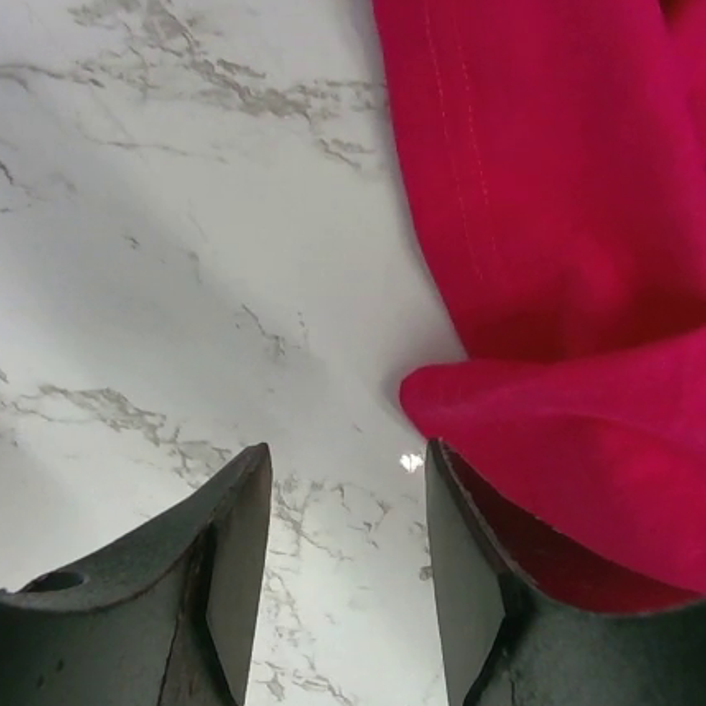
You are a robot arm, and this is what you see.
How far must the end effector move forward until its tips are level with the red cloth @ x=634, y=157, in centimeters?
5.0 cm
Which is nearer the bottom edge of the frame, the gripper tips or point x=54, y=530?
Point x=54, y=530
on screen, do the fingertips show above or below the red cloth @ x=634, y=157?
Below
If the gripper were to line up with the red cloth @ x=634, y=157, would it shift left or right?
Right
